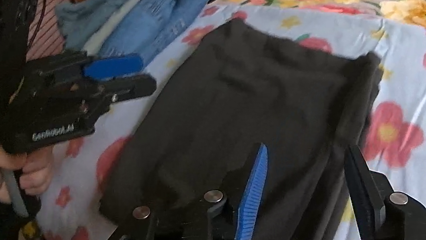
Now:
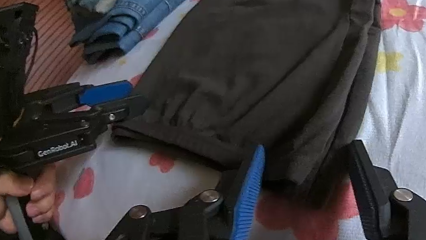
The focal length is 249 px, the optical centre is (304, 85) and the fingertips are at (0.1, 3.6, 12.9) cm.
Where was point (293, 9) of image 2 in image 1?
[277, 109]
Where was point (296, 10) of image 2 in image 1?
[280, 112]
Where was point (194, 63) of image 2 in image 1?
[172, 158]
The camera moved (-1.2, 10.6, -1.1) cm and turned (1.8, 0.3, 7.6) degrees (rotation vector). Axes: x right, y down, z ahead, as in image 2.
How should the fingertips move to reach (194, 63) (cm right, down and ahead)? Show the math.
Same point in image 1: (172, 158)
Lens distortion: too large to triangulate
Depth by eye ≈ 20.2 cm
Right of the camera ≈ -9.7 cm
Down from the camera ≈ -1.9 cm
Offset = (right, down, depth) − fingertips = (-9.7, -1.9, 20.2) − (0.1, 3.6, 12.9) = (-9.8, -5.5, 7.3) cm
Would the fingertips close on that exact spot? no
